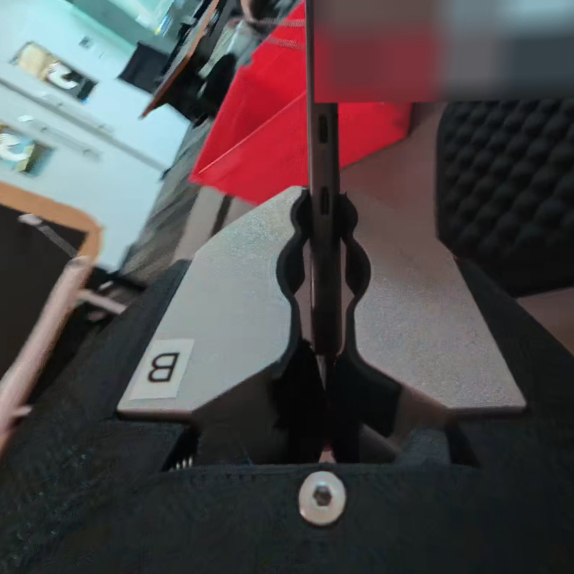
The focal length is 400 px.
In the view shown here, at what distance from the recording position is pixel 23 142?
4.446 m

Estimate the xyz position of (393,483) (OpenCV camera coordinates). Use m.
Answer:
(0.014, 0.024, 0.055)

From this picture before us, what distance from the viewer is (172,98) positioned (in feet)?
8.975

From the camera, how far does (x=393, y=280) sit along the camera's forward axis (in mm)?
87

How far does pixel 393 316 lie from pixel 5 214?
23.39 inches

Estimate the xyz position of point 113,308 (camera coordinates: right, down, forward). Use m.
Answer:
(-0.244, 0.021, 0.617)

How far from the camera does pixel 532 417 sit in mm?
63

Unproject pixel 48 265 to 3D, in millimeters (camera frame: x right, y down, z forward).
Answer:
(-293, -35, 535)

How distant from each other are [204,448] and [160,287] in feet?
0.128

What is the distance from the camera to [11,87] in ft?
14.507

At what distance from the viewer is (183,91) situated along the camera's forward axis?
250.1 cm

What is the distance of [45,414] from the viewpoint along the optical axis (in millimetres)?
71

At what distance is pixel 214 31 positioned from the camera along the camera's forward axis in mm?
2356

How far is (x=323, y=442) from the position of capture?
12.7cm
